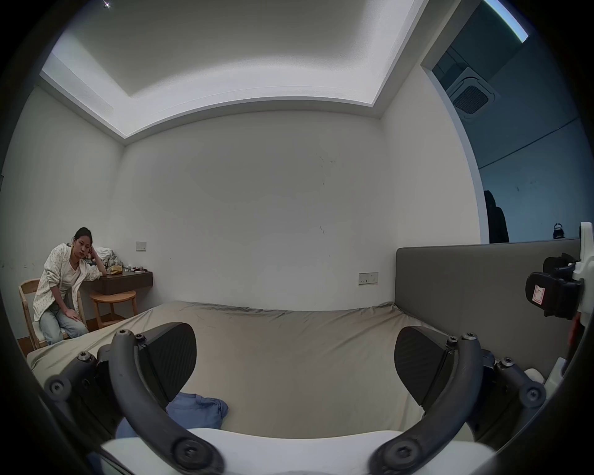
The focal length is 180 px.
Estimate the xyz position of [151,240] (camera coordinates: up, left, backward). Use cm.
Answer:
(-1.6, 144.2, -135.3)

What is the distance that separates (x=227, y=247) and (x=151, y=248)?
0.873m

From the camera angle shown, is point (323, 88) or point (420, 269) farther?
point (323, 88)

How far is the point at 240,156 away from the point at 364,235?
1275 mm

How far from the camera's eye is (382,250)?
138.0 cm

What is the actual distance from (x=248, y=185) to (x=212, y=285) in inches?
35.05

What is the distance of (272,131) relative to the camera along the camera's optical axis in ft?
4.715

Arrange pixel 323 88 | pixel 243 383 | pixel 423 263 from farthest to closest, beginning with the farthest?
pixel 323 88
pixel 423 263
pixel 243 383

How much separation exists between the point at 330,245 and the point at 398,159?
985 mm

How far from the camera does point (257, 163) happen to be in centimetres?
141.3

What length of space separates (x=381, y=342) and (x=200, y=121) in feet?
8.043

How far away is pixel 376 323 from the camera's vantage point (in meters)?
1.010

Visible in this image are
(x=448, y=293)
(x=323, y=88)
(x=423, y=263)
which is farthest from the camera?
(x=323, y=88)

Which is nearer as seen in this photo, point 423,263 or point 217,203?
point 423,263

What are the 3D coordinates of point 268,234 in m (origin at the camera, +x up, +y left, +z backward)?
(0.028, 0.229, -1.373)

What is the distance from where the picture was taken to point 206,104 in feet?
4.413

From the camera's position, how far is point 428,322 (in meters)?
0.829

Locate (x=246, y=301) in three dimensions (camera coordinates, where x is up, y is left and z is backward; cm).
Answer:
(-51.3, 41.5, -133.5)

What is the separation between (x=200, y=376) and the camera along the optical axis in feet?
1.547

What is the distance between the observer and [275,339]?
0.869m

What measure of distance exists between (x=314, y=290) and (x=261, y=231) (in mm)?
622

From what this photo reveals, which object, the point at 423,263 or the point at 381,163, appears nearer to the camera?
the point at 423,263

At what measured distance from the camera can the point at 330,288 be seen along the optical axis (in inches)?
53.35
